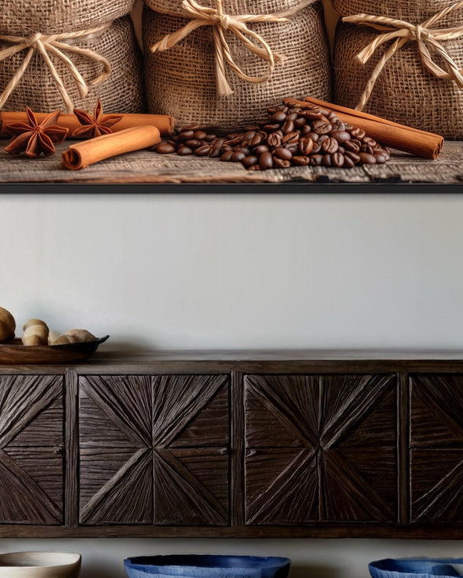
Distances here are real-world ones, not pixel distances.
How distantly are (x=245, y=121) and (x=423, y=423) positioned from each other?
37.3 inches

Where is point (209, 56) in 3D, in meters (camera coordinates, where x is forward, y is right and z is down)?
(2.90, -0.06, -0.65)

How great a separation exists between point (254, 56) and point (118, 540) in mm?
1399

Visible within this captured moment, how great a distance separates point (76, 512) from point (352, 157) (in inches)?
47.4

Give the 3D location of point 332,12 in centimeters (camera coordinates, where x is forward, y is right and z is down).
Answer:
(292, 29, -78)

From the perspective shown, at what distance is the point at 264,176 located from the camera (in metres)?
2.91

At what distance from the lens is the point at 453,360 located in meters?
2.69

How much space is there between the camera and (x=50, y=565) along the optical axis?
9.22 ft

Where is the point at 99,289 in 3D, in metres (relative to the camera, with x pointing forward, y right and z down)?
(2.96, -0.37, 0.00)

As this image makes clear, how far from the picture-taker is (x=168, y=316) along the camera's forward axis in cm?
296

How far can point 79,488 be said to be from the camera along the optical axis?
2.68 m

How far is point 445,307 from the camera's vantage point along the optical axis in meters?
2.98

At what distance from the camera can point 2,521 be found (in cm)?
268

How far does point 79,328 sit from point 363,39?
1.14 m

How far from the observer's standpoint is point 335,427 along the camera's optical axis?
8.78 ft

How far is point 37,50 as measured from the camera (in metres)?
2.87

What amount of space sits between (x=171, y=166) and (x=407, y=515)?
1.11 m

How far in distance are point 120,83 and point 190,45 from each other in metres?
0.23
